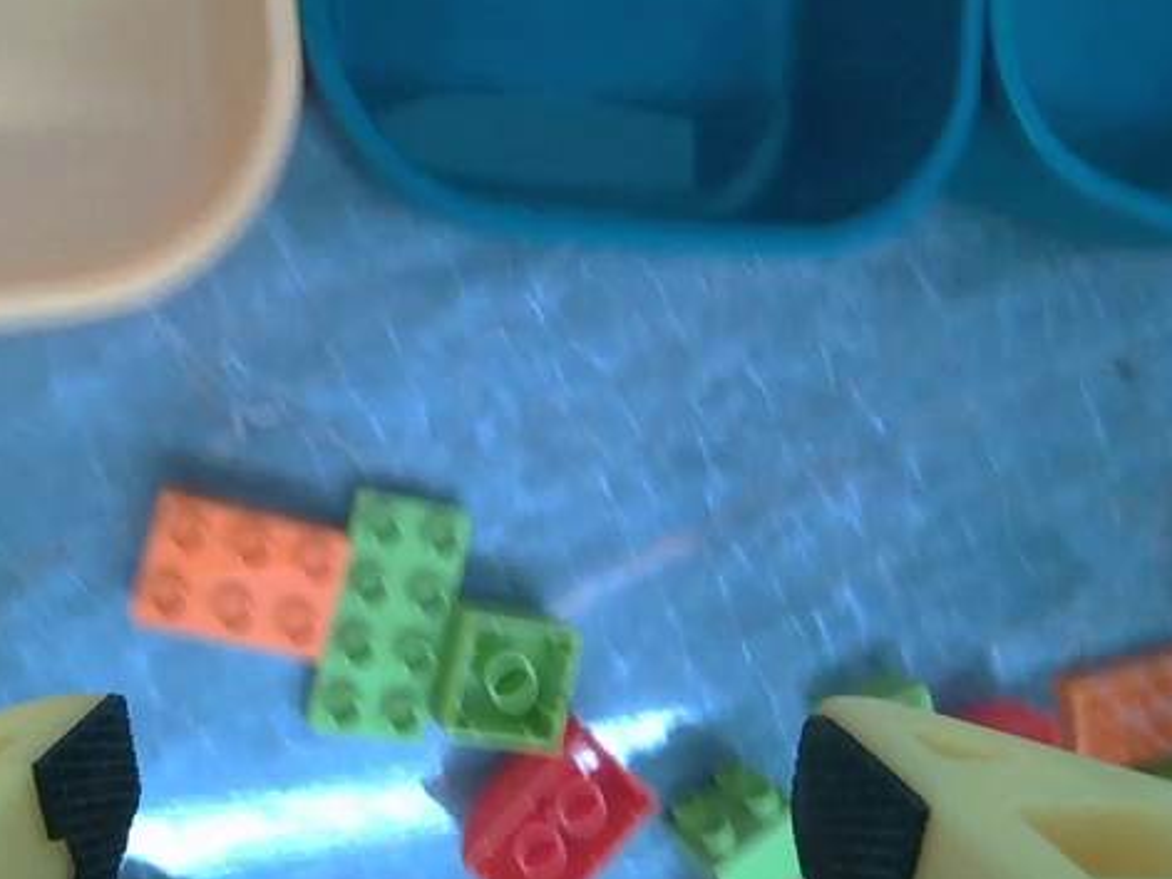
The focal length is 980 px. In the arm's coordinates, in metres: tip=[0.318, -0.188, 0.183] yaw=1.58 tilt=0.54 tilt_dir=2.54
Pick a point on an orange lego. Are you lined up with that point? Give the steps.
Orange lego: at (229, 574)
Going straight down, the gripper lands at: (270, 515)
Gap right in the image: about -0.010 m
Gap up in the image: about -0.014 m
Image right, in the arm's axes = (cos(yaw), sin(yaw)) = (cos(1.58), sin(1.58)) = (-0.009, 1.000)
Image up, in the arm's axes = (-sin(yaw), cos(yaw)) = (-1.000, -0.009)
Move = gap right * image right + gap up * image up = -0.010 * (-0.009, 1.000) + (-0.014) * (-1.000, -0.009) = (0.014, -0.010) m
Target = tip + move = (0.318, -0.188) + (0.014, -0.010) = (0.332, -0.198) m
Distance to move = sqrt(0.014^2 + (-0.010)^2) = 0.017 m
Lined up (within 0.02 m)? 0.017 < 0.02, so yes
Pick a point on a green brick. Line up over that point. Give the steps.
Green brick: at (410, 545)
Going straight down, the gripper lands at: (270, 515)
Gap right in the image: about 0.037 m
Gap up in the image: about -0.011 m
Image right, in the arm's axes = (cos(yaw), sin(yaw)) = (cos(1.58), sin(1.58)) = (-0.009, 1.000)
Image up, in the arm's axes = (-sin(yaw), cos(yaw)) = (-1.000, -0.009)
Move = gap right * image right + gap up * image up = 0.037 * (-0.009, 1.000) + (-0.011) * (-1.000, -0.009) = (0.011, 0.037) m
Target = tip + move = (0.318, -0.188) + (0.011, 0.037) = (0.329, -0.151) m
Distance to move = sqrt(0.011^2 + 0.037^2) = 0.039 m
Lined up to begin with (within 0.02 m)? 0.039 >= 0.02, so no
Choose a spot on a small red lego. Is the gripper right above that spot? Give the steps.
Small red lego: at (549, 823)
Going straight down, the gripper lands at: (270, 515)
Gap right in the image: about 0.071 m
Gap up in the image: about -0.087 m
Image right, in the arm's axes = (cos(yaw), sin(yaw)) = (cos(1.58), sin(1.58)) = (-0.009, 1.000)
Image up, in the arm's axes = (-sin(yaw), cos(yaw)) = (-1.000, -0.009)
Move = gap right * image right + gap up * image up = 0.071 * (-0.009, 1.000) + (-0.087) * (-1.000, -0.009) = (0.086, 0.072) m
Target = tip + move = (0.318, -0.188) + (0.086, 0.072) = (0.404, -0.116) m
Distance to move = sqrt(0.086^2 + 0.072^2) = 0.112 m
Lined up (within 0.02 m)? 0.112 >= 0.02, so no
